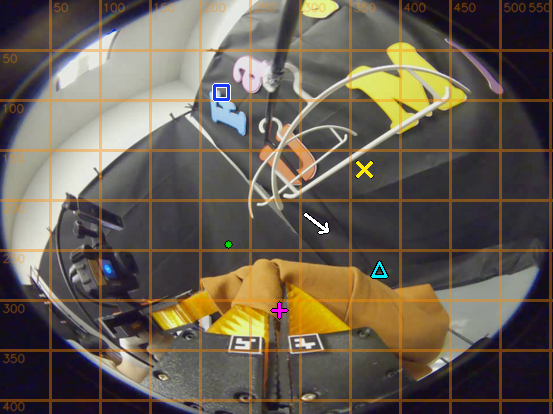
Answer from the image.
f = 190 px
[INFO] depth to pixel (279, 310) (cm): 10.2
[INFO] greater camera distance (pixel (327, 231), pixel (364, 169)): pixel (327, 231)
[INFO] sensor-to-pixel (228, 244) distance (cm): 105.3
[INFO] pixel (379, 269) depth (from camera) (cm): 101.8
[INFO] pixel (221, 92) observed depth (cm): 82.2
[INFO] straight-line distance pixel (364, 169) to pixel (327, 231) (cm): 49.8
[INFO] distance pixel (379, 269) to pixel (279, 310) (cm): 120.0
